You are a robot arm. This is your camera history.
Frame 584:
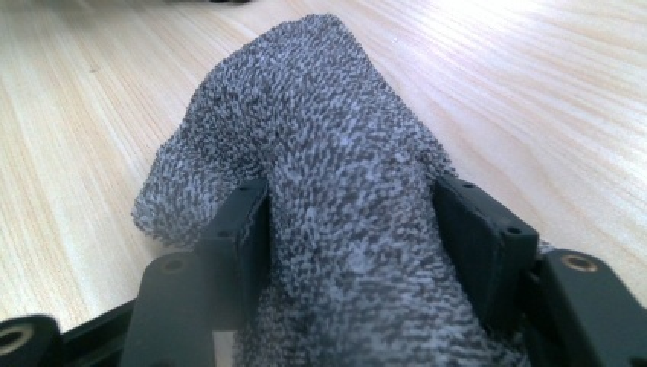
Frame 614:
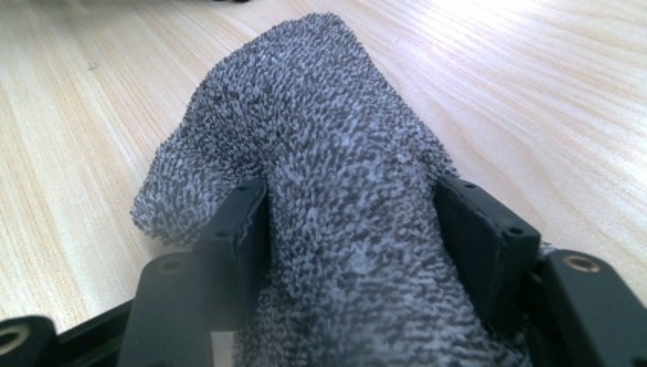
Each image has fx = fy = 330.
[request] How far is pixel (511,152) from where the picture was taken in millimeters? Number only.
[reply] 129
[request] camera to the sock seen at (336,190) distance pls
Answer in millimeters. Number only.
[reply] 74
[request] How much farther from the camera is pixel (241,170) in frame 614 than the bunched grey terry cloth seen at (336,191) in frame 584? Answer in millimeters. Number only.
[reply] 23
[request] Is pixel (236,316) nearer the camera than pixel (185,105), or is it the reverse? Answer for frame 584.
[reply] pixel (236,316)
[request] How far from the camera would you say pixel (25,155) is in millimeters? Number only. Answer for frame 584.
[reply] 149
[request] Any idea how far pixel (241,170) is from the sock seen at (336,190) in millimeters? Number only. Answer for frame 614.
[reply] 36
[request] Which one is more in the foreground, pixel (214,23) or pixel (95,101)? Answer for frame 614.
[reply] pixel (95,101)
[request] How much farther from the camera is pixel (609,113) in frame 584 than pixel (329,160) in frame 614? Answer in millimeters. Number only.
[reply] 57
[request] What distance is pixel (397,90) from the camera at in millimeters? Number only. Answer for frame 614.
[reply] 152
